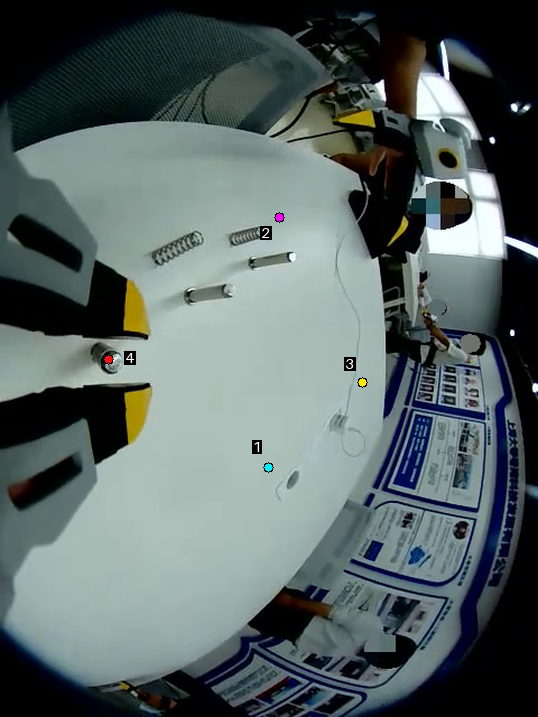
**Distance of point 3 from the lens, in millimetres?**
668

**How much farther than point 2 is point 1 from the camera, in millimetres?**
58

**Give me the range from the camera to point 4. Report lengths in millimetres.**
116

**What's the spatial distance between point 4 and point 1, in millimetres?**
310

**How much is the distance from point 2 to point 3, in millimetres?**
538

